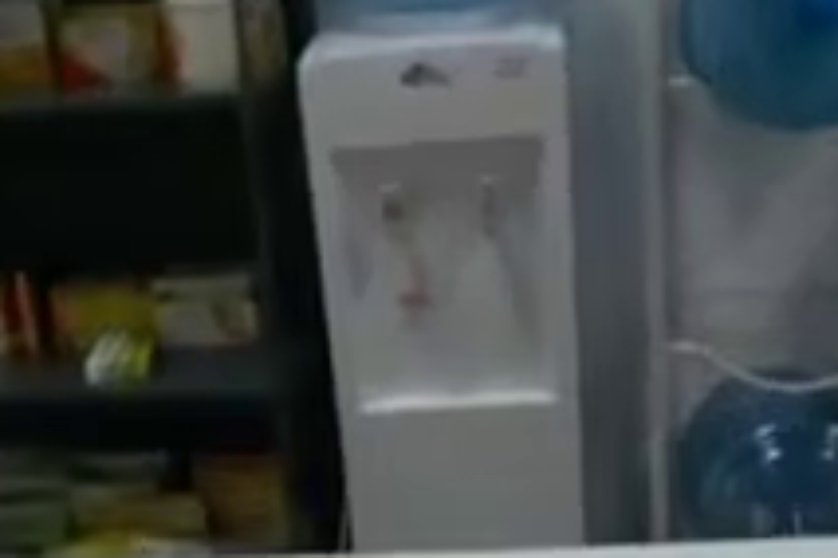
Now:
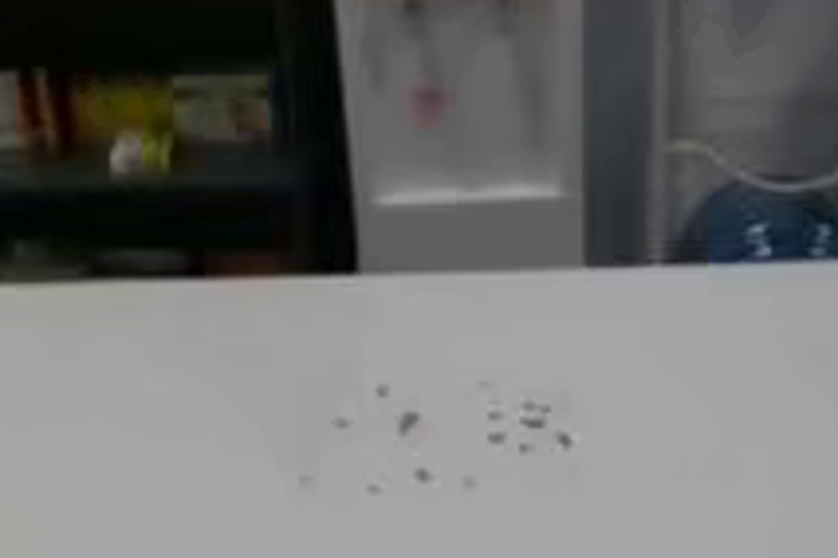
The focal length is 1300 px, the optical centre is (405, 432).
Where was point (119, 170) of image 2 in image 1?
[96, 379]
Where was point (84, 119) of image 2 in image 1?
[64, 322]
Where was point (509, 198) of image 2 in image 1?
[501, 403]
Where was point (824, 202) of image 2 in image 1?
[834, 401]
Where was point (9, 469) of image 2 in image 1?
out of view
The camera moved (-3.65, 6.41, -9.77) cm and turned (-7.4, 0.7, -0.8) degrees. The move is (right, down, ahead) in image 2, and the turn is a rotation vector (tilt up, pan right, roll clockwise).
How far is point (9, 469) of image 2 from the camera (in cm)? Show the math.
Match in image 1: out of view, so can't triangulate
Depth by eye ≈ 55.9 cm
